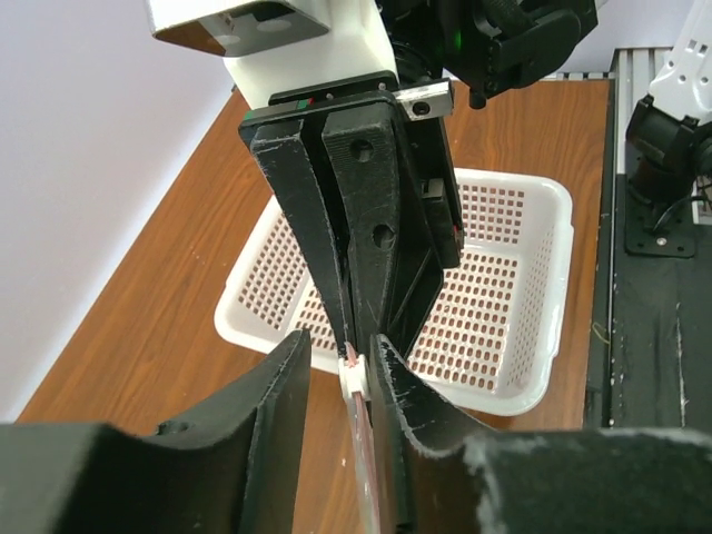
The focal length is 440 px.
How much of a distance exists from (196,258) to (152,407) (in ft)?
0.759

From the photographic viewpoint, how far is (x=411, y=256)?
0.189 m

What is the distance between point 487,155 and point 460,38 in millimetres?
454

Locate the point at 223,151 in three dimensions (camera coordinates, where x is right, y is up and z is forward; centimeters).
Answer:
(-26.2, 22.2, 80.7)

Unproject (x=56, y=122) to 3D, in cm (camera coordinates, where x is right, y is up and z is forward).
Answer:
(-43.6, 20.9, 60.8)

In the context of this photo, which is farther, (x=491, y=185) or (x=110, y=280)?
(x=110, y=280)

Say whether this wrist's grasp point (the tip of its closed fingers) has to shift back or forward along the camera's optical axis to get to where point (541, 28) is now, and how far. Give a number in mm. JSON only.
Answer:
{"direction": "forward", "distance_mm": 66}

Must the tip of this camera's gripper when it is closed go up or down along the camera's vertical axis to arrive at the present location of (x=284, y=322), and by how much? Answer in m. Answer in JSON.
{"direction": "down", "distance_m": 0.042}

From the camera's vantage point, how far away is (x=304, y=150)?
149mm

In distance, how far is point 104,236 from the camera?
699 mm

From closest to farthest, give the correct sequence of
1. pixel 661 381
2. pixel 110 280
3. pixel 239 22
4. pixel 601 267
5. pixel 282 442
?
pixel 282 442 < pixel 239 22 < pixel 661 381 < pixel 601 267 < pixel 110 280

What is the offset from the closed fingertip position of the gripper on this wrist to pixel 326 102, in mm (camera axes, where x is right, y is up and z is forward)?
(-4, 82, 1)

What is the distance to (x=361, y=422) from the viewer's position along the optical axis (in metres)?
0.167

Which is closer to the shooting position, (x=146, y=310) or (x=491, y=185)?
(x=491, y=185)

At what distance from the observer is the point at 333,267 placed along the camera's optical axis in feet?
0.554

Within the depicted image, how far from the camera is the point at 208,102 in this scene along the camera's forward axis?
2.864 feet

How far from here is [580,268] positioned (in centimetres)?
52.6

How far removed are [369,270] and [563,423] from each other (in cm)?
37.7

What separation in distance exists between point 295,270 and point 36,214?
14.84 inches

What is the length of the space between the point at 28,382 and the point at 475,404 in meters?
0.628

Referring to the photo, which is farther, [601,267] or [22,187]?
[22,187]

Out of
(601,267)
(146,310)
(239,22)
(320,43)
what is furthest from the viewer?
(146,310)

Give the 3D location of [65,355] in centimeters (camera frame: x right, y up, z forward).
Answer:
(-44.3, -12.6, 63.7)

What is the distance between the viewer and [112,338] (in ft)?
2.074

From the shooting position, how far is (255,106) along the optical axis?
170 millimetres

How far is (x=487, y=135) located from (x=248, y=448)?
2.261 ft

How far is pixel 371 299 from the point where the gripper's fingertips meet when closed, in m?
0.024
